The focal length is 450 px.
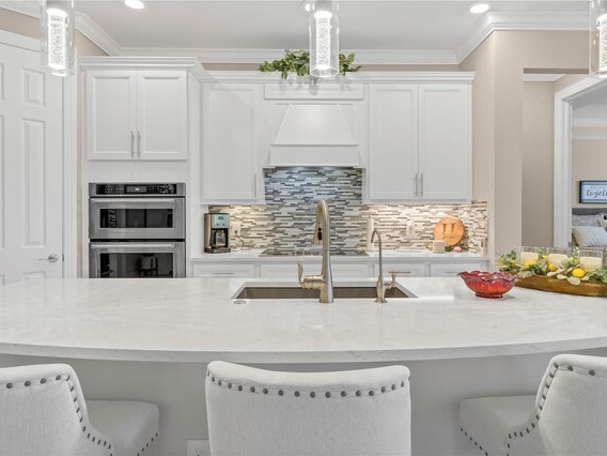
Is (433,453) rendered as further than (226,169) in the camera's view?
No

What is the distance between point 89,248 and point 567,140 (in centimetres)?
470

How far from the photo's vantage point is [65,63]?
67.9 inches

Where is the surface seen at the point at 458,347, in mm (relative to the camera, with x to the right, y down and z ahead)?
(410, 314, 1181)

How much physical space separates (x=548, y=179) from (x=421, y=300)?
363 cm

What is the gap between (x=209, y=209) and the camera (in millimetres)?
4215

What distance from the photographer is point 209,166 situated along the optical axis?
155 inches

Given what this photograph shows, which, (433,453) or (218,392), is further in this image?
(433,453)

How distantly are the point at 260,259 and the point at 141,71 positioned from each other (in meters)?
1.78

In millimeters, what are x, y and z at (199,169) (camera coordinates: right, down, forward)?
(-895, -500, 3901)

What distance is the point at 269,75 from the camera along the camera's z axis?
3.94 metres

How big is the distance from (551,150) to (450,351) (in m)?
4.31

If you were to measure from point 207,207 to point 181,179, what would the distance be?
1.78 ft

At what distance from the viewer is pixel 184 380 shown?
148 cm

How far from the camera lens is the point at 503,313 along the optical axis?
1.57 m

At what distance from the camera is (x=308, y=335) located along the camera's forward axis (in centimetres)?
130

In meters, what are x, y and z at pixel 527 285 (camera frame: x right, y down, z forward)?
(1.02, 0.26, 2.03)

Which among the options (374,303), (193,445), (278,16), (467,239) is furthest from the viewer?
(467,239)

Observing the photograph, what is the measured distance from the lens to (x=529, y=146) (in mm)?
4731

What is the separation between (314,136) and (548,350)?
2.99 m

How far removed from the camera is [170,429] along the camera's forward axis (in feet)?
4.91

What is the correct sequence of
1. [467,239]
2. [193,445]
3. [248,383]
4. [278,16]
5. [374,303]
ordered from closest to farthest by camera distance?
[248,383]
[193,445]
[374,303]
[278,16]
[467,239]

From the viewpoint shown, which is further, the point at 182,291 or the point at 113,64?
the point at 113,64
